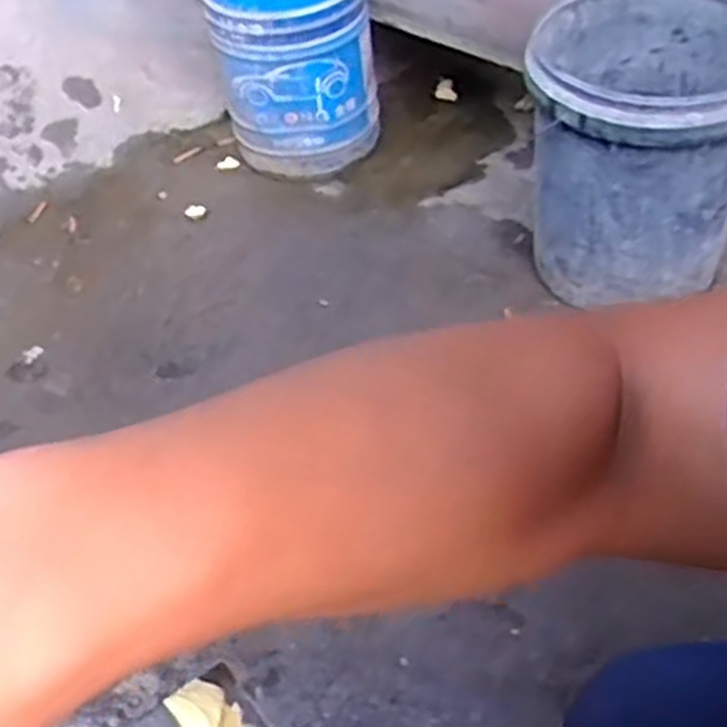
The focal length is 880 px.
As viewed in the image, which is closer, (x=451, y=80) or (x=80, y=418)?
(x=80, y=418)

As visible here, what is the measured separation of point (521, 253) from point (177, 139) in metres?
0.721

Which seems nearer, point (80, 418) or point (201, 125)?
point (80, 418)

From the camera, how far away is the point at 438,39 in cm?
150.9

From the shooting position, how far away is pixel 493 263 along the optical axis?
1374 millimetres

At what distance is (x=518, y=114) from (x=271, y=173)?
0.500 meters

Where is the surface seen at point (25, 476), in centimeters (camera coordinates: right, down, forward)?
(-7.3, 2.4, 19.4)

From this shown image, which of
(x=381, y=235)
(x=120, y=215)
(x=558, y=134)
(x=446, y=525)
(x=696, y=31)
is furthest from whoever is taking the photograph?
(x=120, y=215)

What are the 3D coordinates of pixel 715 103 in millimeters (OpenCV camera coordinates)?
(399, -295, 974)

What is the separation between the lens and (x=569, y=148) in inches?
42.81

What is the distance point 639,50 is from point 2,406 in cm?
104.4

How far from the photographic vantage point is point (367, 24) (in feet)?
4.893

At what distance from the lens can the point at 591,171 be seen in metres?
1.090

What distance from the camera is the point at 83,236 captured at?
4.976 ft

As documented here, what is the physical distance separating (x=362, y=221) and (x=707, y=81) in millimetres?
576

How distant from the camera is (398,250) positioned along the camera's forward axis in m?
1.371

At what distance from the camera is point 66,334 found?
138.2cm

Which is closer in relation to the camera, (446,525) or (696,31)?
(446,525)

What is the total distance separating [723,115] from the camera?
0.986 m

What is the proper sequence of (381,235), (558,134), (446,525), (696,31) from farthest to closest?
(381,235) → (696,31) → (558,134) → (446,525)

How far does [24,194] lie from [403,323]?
78.5cm

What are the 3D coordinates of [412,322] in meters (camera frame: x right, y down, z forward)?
(0.074, -0.063, 1.325)

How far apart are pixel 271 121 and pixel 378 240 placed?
301 mm
